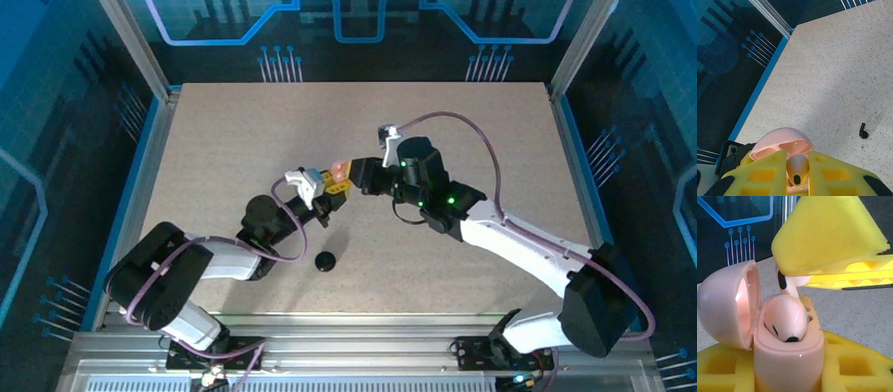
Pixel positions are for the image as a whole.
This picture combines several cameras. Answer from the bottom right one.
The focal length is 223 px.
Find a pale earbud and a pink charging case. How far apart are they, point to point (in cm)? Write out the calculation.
Pale earbud: at (788, 319), depth ≈ 6.0 cm
Pink charging case: at (788, 353), depth ≈ 5.4 cm
Offset in the image plane ≈ 0.7 cm
Depth offset = 6.0 − 5.4 = 0.6 cm
Total distance = √(offset in the image plane² + depth offset²) = √(0.7² + 0.6²) = 0.9 cm
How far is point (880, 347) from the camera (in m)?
0.39
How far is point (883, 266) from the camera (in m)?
0.08
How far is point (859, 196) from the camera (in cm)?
6.5
